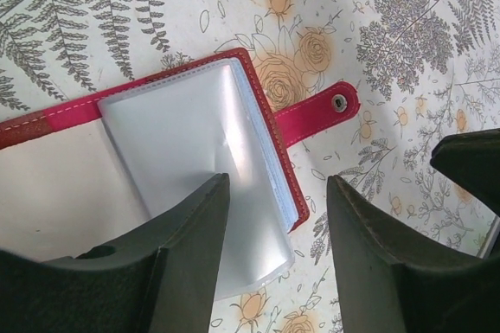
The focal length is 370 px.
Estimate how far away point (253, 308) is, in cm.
19.3
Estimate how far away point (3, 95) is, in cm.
13.8
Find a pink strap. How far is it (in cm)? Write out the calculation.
Location: (310, 116)
Endpoints: (280, 131), (356, 94)
Apparent size = sqrt((356 - 280)**2 + (131 - 94)**2) = 85 px
Physical size ~ 4.8 cm
Depth = focal length * physical size / apparent size = 370 * 4.8 / 85 = 20.9 cm
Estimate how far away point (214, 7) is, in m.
0.197
